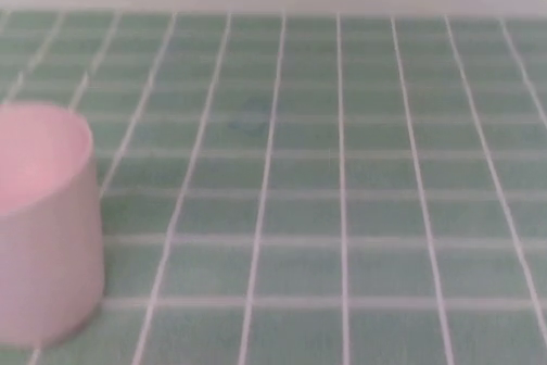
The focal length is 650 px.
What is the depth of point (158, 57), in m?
0.563
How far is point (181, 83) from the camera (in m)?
0.531
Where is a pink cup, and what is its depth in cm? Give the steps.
Location: (51, 244)
Endpoints: (52, 105), (52, 342)
Size in the image = 342 − 105 = 237 px
Actual size ≈ 11.5 cm
Distance = focal length × actual size / size in the image = 650 × 11.5 / 237 = 31.5 cm
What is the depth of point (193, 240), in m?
0.384
